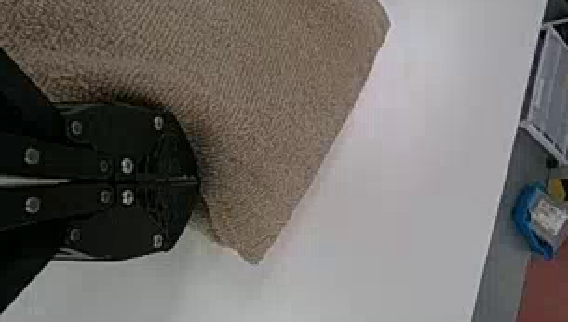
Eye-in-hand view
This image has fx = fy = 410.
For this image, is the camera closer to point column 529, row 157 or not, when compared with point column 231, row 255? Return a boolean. False
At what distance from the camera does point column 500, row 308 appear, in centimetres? 163.8 centimetres
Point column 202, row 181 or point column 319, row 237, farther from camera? Point column 319, row 237
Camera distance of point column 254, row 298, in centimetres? 23.9 centimetres
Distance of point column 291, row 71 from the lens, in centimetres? 23.9 centimetres
